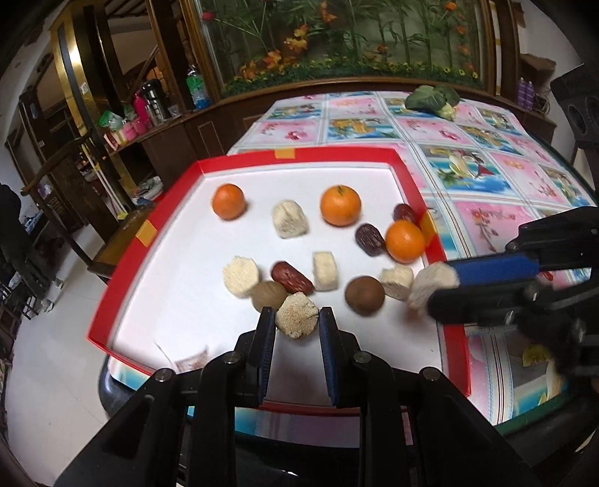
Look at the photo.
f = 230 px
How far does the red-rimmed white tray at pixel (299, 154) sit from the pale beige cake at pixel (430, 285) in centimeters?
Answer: 21.8 centimetres
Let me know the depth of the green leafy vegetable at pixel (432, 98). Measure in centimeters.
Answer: 35.7 centimetres
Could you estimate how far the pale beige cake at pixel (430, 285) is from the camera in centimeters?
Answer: 8.8 centimetres
